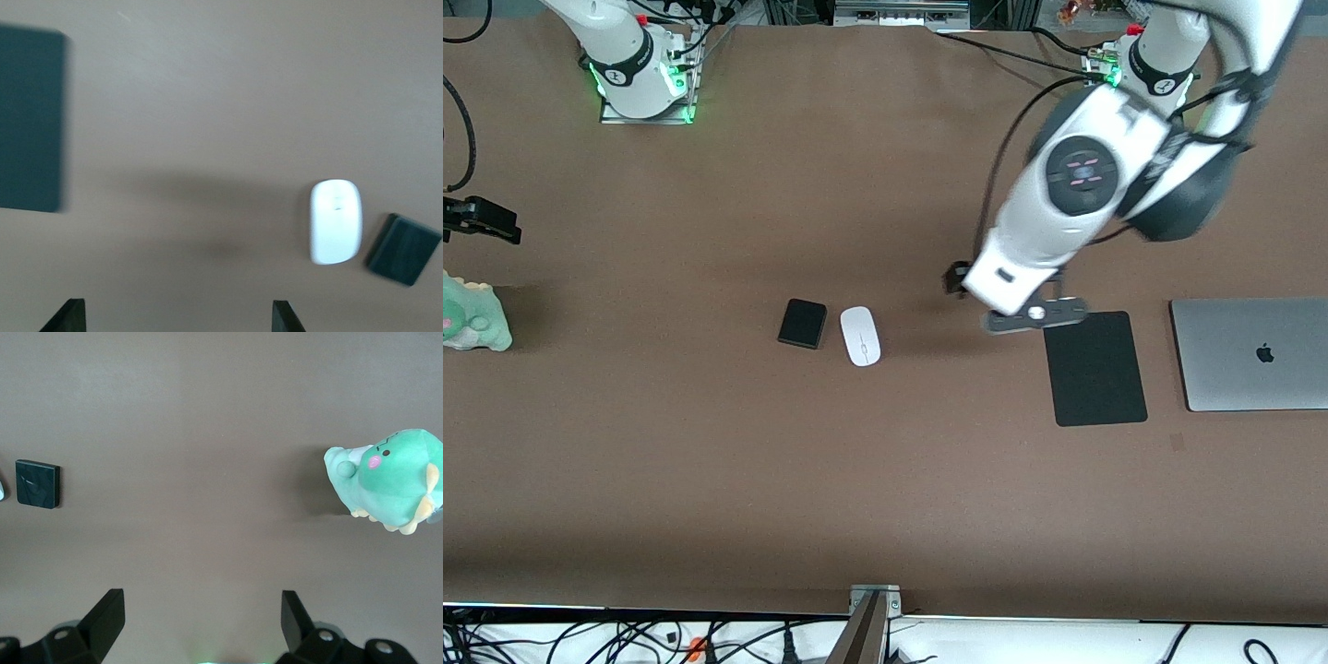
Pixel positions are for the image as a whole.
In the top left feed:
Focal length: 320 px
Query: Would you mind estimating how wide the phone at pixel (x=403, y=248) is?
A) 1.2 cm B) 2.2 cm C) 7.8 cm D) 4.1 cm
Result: C)
